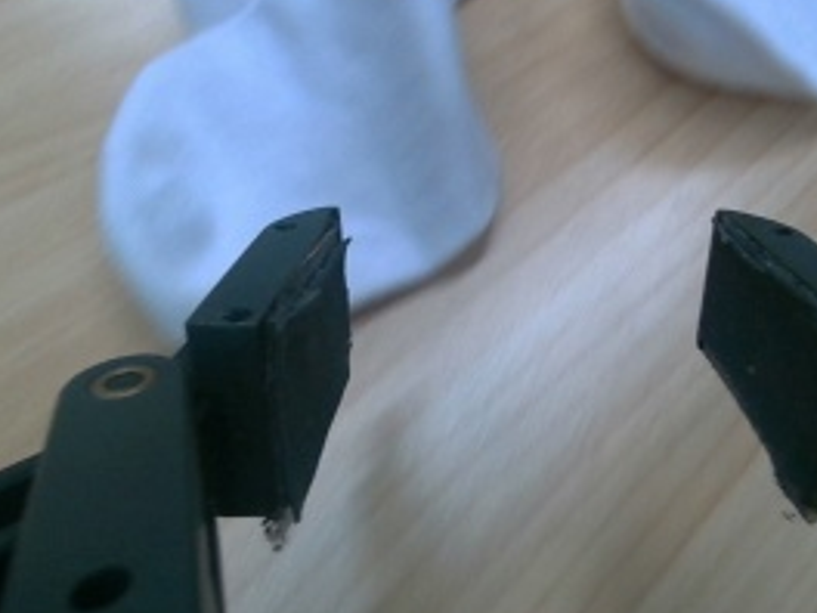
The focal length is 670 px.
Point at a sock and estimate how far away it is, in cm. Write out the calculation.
Pixel: (301, 113)
Endpoints: (99, 167), (465, 75)
Apparent span = √((465 − 99)² + (167 − 75)²) = 377 px
Actual span ≈ 8.2 cm
Distance = focal length × actual span / apparent span = 670 × 8.2 / 377 = 14.6 cm
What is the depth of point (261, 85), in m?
0.162
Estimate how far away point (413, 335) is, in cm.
14.6
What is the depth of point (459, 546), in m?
0.127
